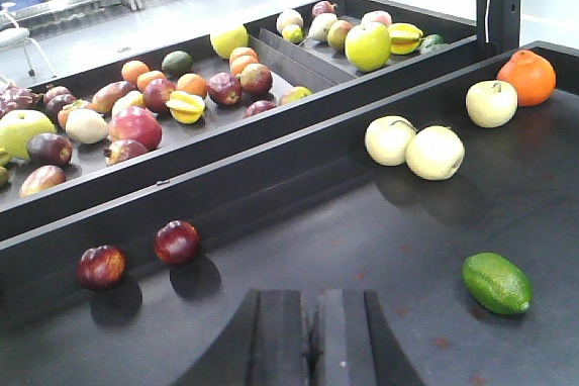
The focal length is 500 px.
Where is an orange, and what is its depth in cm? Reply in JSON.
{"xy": [526, 70], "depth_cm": 86.9}
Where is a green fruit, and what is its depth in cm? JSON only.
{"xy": [499, 286], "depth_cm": 52.1}
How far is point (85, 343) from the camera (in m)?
0.633
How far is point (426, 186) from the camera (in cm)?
77.4
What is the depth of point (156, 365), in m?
0.580
